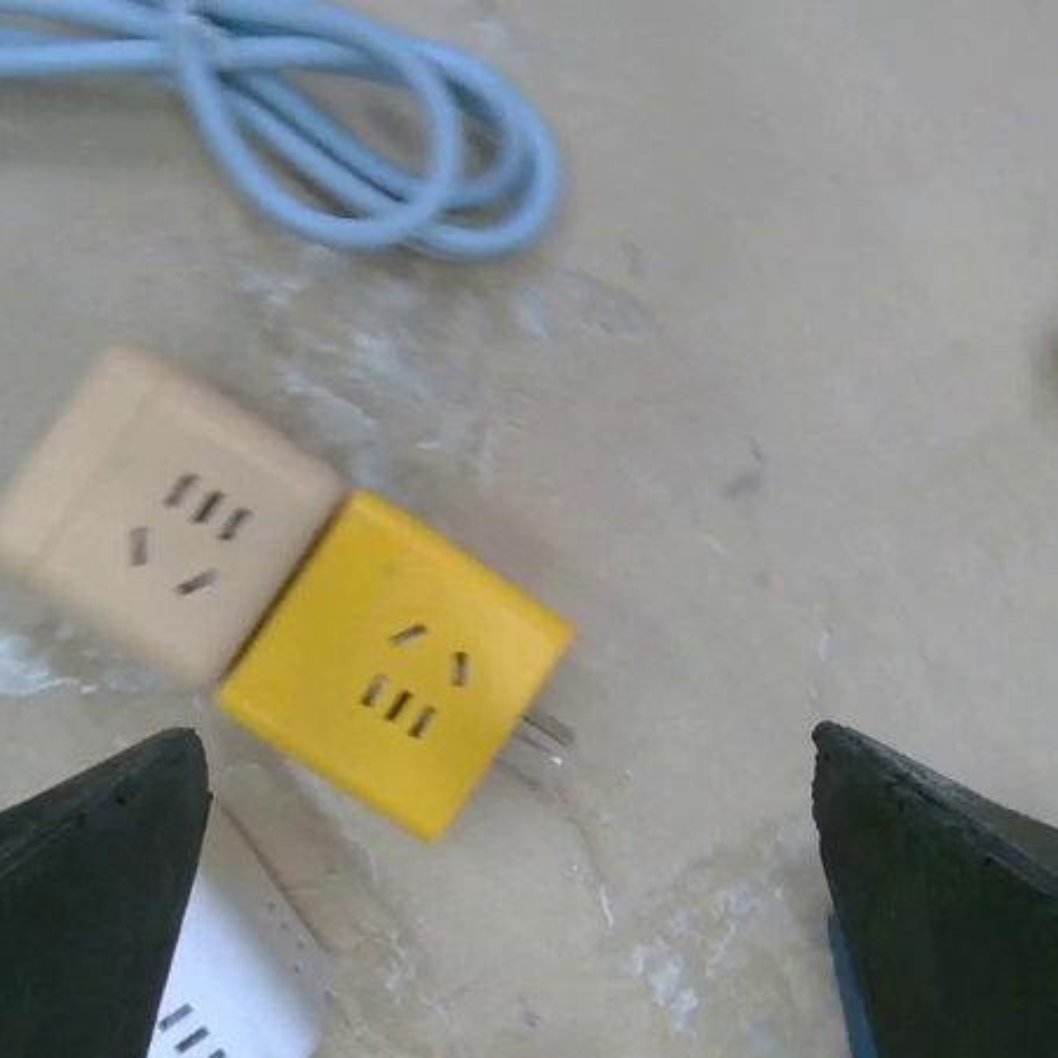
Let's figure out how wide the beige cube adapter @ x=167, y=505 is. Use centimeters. about 5.8cm
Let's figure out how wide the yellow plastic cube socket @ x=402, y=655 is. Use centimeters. about 5.8cm
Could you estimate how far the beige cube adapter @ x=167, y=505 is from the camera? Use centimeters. about 20.9cm
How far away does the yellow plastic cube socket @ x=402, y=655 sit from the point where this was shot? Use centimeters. about 22.2cm
